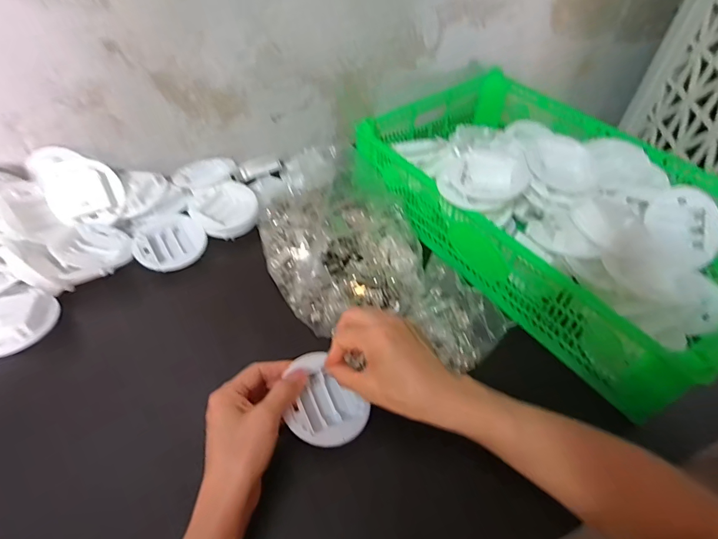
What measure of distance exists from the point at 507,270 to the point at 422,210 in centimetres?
13.9

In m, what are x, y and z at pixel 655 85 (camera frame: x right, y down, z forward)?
(0.542, -0.336, 0.752)

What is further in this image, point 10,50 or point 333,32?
point 333,32

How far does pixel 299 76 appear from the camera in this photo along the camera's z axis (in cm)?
59.3

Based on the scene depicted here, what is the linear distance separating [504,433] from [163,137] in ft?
1.832

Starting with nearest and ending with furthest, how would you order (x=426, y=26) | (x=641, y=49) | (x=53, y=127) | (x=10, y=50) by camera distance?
(x=10, y=50), (x=53, y=127), (x=426, y=26), (x=641, y=49)

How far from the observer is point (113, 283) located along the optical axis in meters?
0.519

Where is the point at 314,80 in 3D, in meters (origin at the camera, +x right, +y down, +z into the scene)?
(-0.065, -0.278, 0.606)

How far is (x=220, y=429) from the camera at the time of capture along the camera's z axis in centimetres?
33.6

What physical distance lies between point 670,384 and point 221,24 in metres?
0.613

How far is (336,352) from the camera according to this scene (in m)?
0.385

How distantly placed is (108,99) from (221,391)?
0.406 metres

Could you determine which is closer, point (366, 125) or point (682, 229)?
point (682, 229)

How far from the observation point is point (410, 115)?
0.612 meters

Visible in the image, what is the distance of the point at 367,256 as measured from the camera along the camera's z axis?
536 mm

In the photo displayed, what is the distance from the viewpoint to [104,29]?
1.521ft

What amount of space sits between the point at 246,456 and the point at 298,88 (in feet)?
1.641

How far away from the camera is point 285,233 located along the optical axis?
1.755ft

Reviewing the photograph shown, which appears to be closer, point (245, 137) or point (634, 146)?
point (634, 146)

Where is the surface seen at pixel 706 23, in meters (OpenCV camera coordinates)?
(0.544, -0.384, 0.644)

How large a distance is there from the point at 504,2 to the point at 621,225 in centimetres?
43.7

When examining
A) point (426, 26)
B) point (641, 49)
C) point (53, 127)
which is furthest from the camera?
point (641, 49)

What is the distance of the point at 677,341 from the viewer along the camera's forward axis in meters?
0.411
